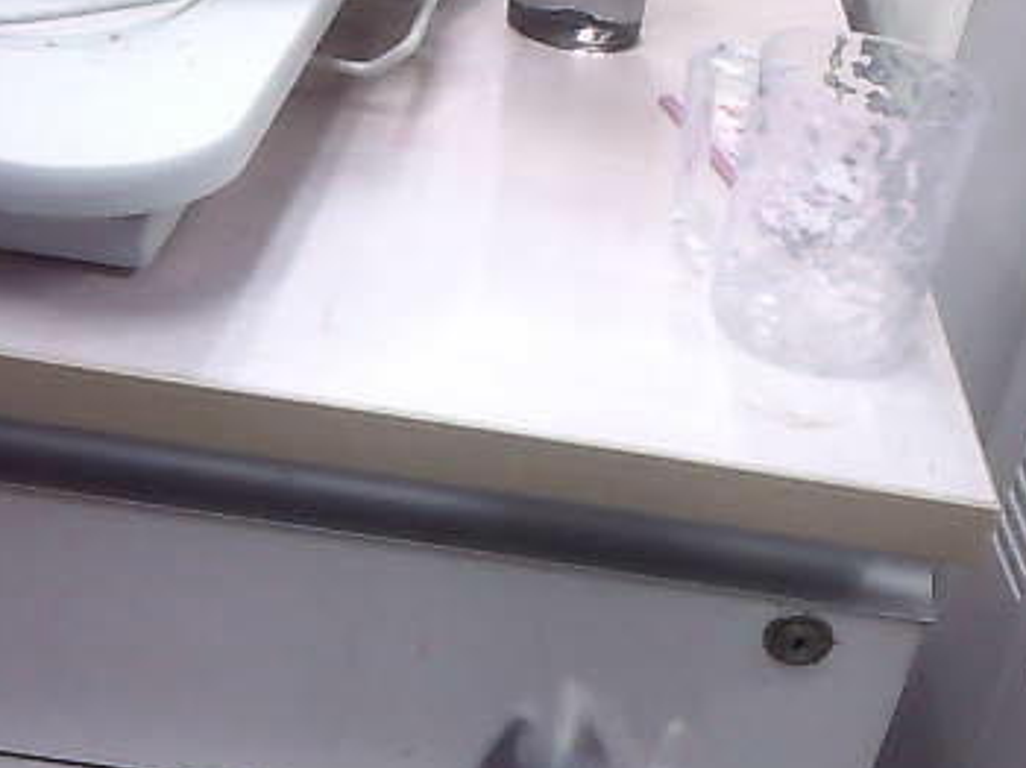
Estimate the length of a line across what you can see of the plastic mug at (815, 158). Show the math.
Real size ≈ 11.6 cm
Edges: (754, 353), (856, 32)
Apparent size = √((856 − 754)² + (353 − 32)²) = 337 px
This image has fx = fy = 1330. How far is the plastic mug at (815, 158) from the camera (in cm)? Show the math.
Depth = focal length × real size ÷ apparent size = 1330 × 11.6 ÷ 337 = 45.8 cm
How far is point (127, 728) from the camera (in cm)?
47.6
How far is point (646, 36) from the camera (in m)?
0.711
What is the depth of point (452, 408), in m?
0.400
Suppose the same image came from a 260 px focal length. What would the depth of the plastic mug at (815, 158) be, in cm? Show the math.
Depth = focal length × real size ÷ apparent size = 260 × 11.6 ÷ 337 = 8.9 cm
